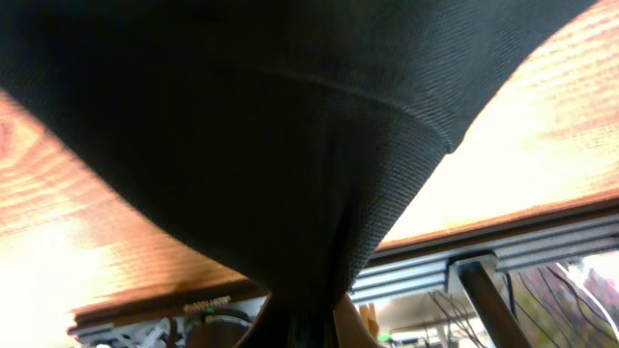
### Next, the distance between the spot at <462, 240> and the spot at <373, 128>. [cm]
Around 16.6 centimeters

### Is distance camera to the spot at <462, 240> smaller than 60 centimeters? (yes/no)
Yes

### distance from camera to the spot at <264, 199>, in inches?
Around 8.4 inches

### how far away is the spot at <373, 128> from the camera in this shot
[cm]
Around 20.5 centimeters

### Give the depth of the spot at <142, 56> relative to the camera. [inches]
Around 7.3 inches

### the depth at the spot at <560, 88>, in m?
Around 0.216 meters

